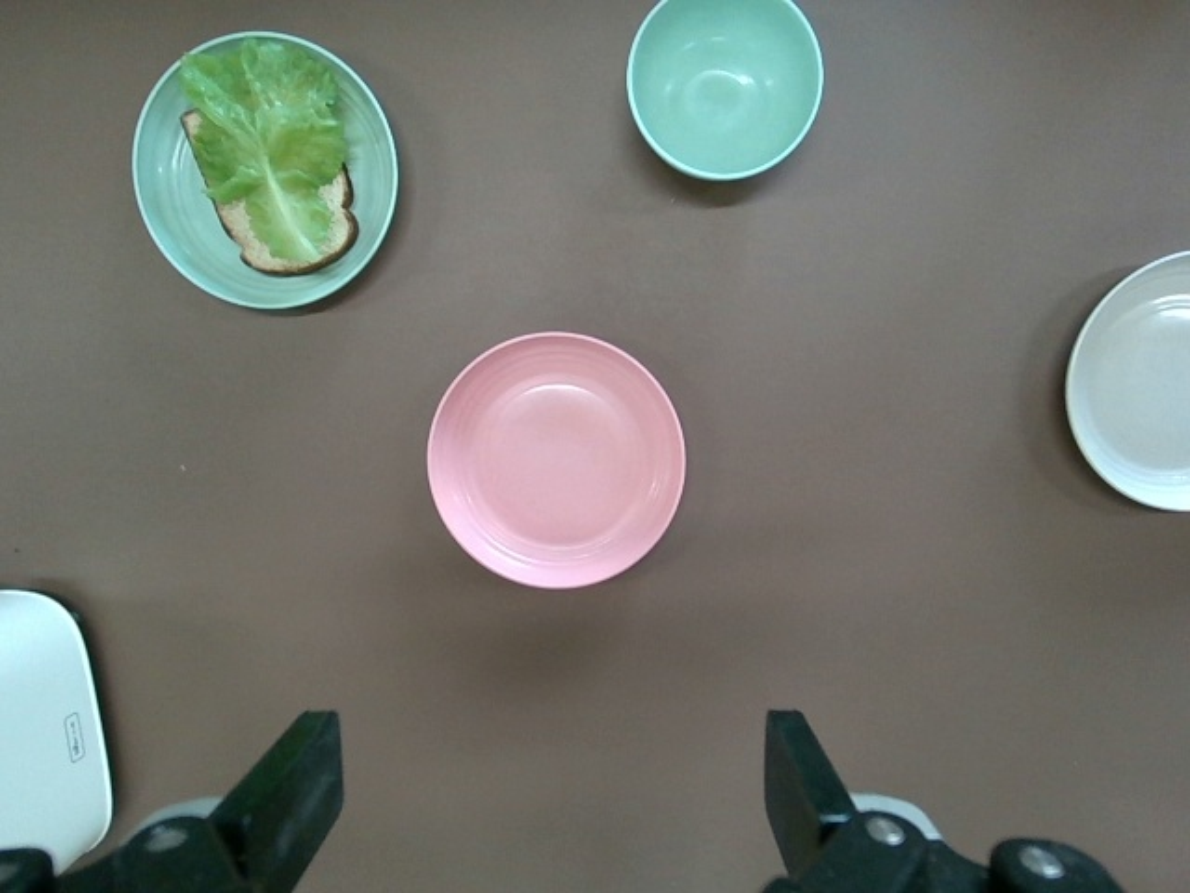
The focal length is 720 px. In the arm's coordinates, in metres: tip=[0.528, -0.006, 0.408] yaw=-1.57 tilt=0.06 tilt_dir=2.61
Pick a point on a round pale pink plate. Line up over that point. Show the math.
Round pale pink plate: at (555, 436)
Going straight down, the gripper lands at: (604, 461)
Offset right in the picture ≈ -0.038 m
Offset up in the picture ≈ 0.020 m
Picture right, in the arm's axes = (cos(yaw), sin(yaw)) = (cos(-1.57), sin(-1.57)) = (0.001, -1.000)
Picture up, in the arm's axes = (-sin(yaw), cos(yaw)) = (1.000, 0.001)
Move = offset right × picture right + offset up × picture up = -0.038 × (0.001, -1.000) + 0.020 × (1.000, 0.001) = (0.020, 0.038) m
Target = tip + move = (0.528, -0.006) + (0.020, 0.038) = (0.548, 0.032) m
Distance to move = √(0.020² + 0.038²) = 0.043 m
Lined up already (within 0.02 m)? 0.043 ≥ 0.02, so no
